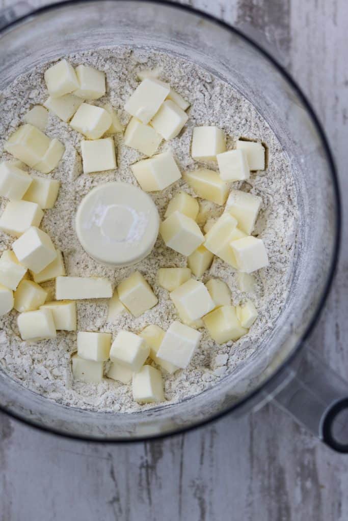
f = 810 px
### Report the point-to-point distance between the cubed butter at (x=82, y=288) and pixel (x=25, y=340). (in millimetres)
About 40 mm, straight-line.

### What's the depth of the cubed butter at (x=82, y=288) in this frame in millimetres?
The camera is 406 mm from the cubed butter at (x=82, y=288).

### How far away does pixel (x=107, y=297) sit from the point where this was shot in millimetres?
It's roughly 408 mm from the lens.

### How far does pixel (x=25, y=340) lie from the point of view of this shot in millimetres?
409 mm.

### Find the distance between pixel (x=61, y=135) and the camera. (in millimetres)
It's about 418 mm away.

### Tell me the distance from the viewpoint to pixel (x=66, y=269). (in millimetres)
420 mm from the camera.

